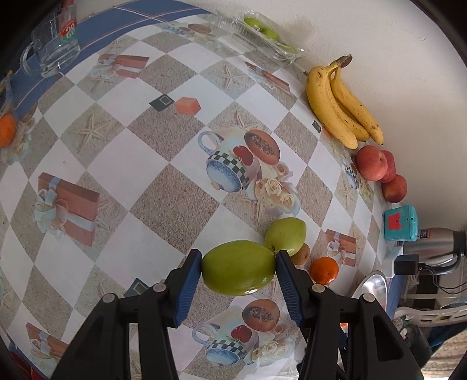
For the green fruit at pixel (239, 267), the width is 0.047 m.
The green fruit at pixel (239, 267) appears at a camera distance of 0.102 m.
